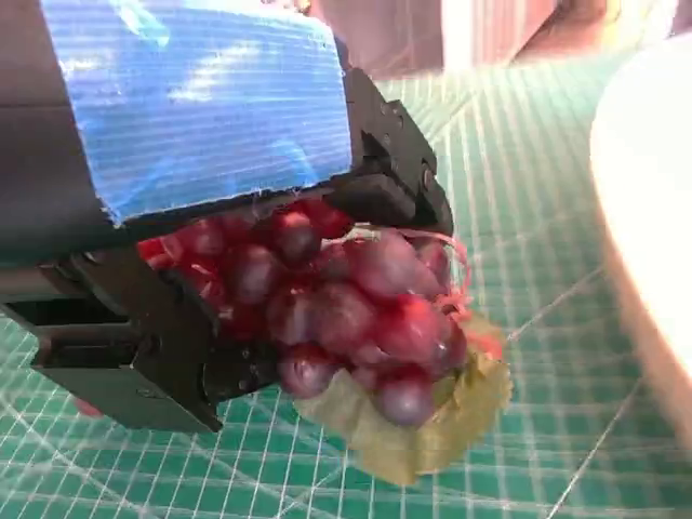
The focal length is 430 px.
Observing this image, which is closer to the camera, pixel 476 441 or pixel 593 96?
pixel 476 441

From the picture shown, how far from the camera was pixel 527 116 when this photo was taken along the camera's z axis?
0.858 feet

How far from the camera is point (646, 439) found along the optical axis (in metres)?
0.120

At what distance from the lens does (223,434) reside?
15.0cm

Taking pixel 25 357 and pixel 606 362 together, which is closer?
pixel 606 362

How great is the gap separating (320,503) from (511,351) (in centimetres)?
8.1

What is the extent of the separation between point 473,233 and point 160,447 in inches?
6.14

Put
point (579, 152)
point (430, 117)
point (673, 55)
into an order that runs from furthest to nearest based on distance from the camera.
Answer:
1. point (430, 117)
2. point (579, 152)
3. point (673, 55)

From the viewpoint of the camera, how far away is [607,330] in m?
0.147

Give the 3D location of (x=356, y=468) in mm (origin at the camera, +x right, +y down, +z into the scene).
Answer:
(4, 64, 132)

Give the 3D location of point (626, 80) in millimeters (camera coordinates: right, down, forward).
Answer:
(110, -71, 163)

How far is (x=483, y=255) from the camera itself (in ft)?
0.606

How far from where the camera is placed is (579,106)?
257 mm

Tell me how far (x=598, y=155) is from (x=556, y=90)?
7.21 inches

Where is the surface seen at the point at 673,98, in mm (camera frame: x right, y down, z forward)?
(134, -66, 171)

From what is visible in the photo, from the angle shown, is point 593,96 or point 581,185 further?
point 593,96

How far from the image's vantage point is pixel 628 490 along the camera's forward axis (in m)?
0.112

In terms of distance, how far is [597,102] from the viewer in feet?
0.843

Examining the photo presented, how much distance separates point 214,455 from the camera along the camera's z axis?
14.5 centimetres

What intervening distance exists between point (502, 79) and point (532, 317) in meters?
0.219

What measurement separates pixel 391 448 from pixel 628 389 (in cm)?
7.7

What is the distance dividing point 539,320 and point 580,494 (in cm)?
5.9

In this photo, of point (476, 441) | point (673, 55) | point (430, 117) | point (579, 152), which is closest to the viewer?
point (476, 441)
